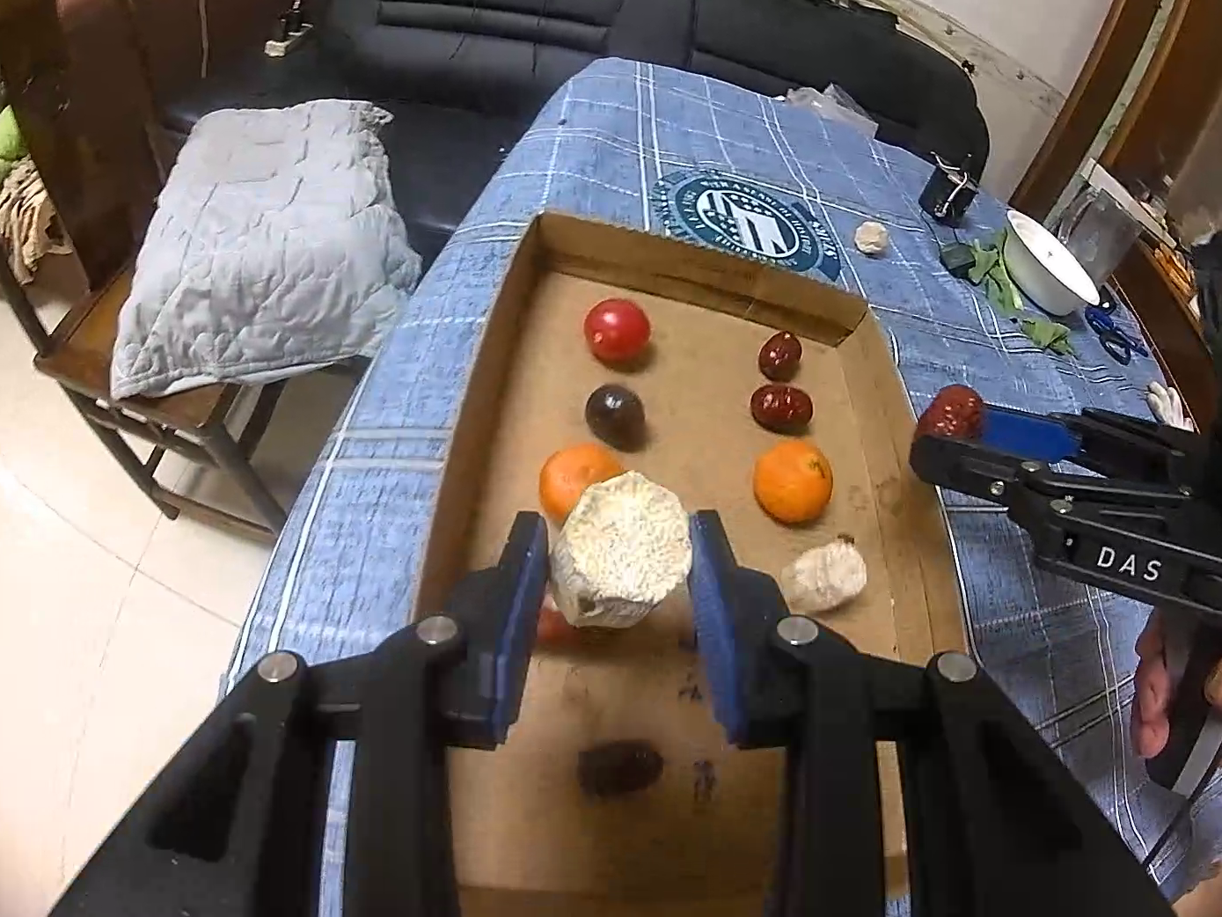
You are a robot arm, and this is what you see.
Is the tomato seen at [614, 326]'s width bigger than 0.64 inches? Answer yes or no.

yes

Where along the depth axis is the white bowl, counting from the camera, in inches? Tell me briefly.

That's 16.1 inches.

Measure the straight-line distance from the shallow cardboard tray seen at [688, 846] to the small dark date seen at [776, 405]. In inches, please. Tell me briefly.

Roughly 7.6 inches.

